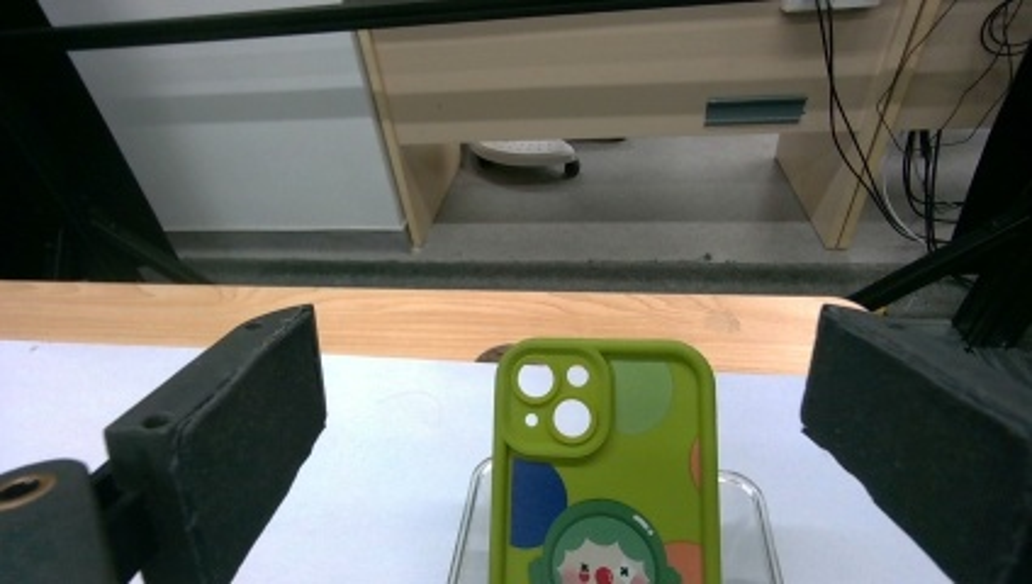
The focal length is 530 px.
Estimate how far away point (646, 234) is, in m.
1.555
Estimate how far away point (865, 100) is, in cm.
115.8
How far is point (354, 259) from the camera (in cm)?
160.9
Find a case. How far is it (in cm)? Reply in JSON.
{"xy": [602, 463], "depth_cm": 18.0}
